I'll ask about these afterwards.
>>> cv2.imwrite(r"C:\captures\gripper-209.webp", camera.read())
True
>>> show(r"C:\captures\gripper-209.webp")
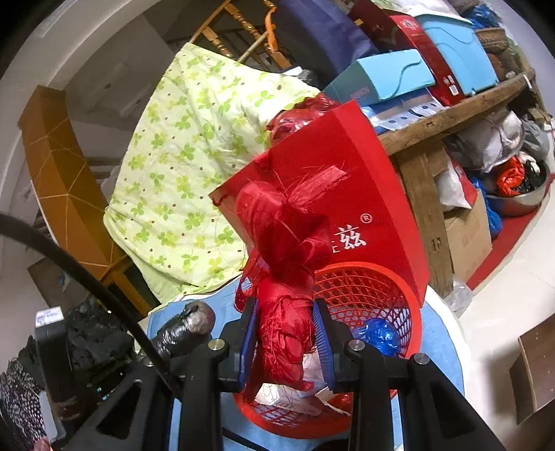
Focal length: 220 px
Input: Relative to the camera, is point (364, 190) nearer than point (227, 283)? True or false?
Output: True.
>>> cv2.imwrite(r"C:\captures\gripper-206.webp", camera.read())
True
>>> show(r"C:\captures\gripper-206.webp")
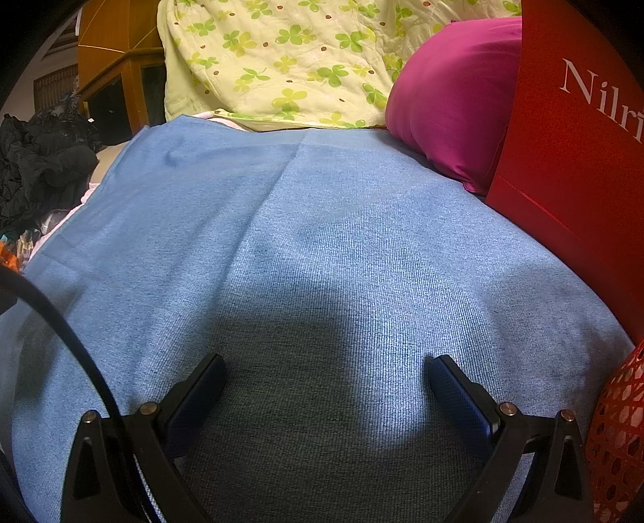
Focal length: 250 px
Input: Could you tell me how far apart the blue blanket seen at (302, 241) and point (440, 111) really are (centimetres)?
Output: 25.8cm.
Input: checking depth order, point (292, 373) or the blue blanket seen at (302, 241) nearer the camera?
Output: Point (292, 373).
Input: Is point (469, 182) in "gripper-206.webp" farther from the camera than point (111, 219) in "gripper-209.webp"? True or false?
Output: False.
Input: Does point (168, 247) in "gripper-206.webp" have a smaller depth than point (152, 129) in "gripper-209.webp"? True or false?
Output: True.
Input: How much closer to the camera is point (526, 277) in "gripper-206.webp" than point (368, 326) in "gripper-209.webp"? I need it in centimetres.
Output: 11.3cm.
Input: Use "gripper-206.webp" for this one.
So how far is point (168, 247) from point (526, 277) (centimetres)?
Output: 28.7cm.
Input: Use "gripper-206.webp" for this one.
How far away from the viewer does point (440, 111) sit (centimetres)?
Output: 23.1cm.
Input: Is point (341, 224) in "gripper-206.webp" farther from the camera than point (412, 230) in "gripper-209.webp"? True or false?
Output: False.
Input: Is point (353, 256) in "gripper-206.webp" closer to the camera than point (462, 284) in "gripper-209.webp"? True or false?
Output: True.
